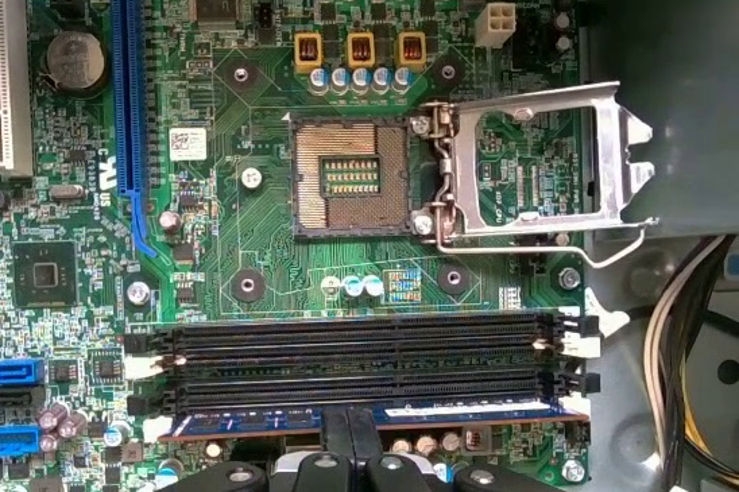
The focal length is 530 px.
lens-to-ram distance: 17.5 centimeters
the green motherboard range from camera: 19.1 centimeters
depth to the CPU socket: 19.1 centimeters
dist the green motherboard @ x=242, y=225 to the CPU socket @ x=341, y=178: 3.9 centimeters
